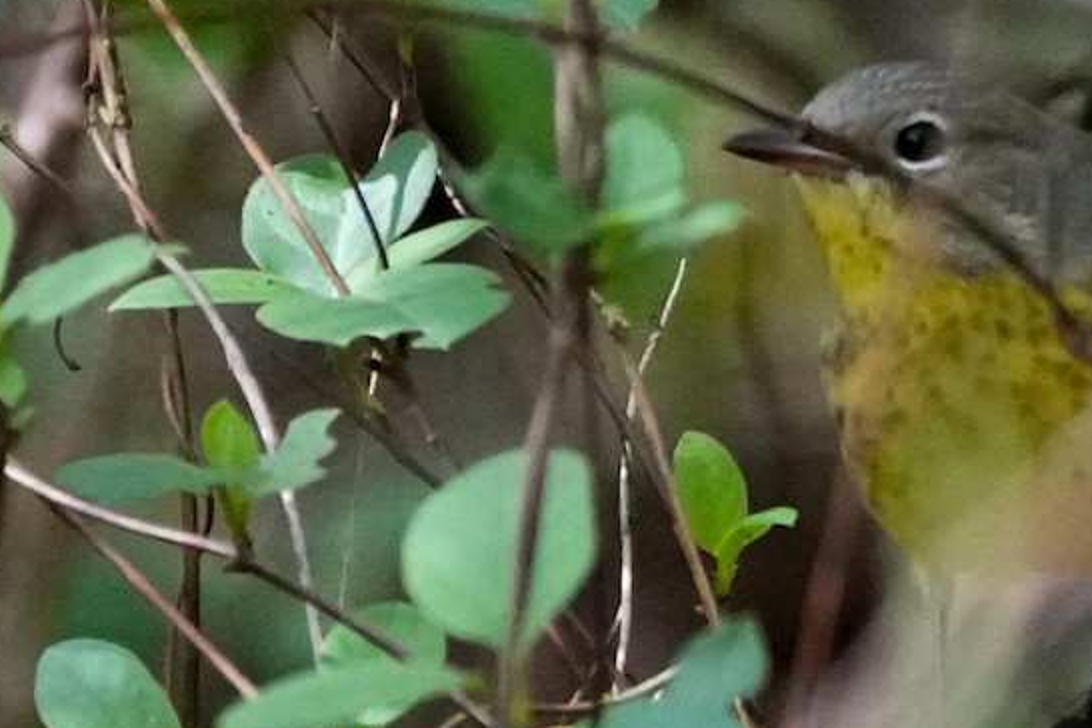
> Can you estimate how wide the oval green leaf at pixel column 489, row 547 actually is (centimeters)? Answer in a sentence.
For the oval green leaf at pixel column 489, row 547, the width is 2.0 centimetres.
